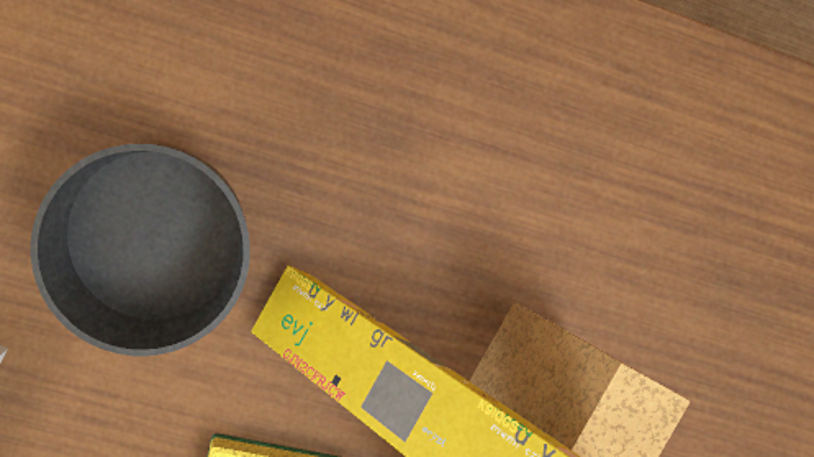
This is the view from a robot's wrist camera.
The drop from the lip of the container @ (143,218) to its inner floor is 0.061 meters.
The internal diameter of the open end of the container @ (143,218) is 0.095 meters.
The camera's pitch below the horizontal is 76°.
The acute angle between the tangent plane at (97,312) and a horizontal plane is 89°.
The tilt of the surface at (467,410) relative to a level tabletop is 49°.
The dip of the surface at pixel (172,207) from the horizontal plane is 0°.
